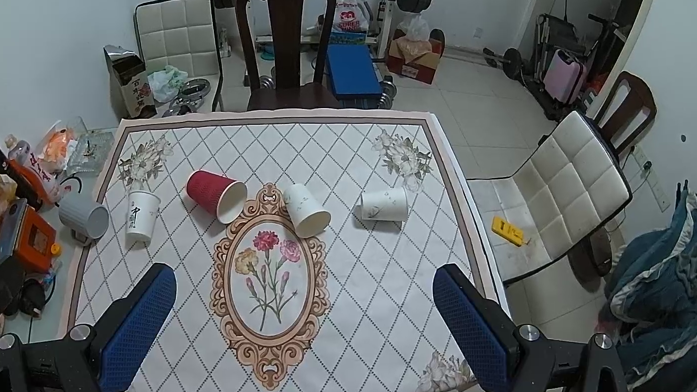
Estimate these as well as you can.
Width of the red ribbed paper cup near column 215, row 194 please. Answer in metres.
That'd be about 0.08 metres.
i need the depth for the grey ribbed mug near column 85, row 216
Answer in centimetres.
52 centimetres, roughly.
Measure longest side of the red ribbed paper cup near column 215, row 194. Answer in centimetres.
Around 13 centimetres long.
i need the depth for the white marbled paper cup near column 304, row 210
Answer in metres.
Estimated at 0.57 metres.
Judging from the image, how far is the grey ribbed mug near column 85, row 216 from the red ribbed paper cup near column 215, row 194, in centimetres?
Around 30 centimetres.
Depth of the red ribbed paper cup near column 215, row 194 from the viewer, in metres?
Roughly 0.57 metres from the viewpoint.
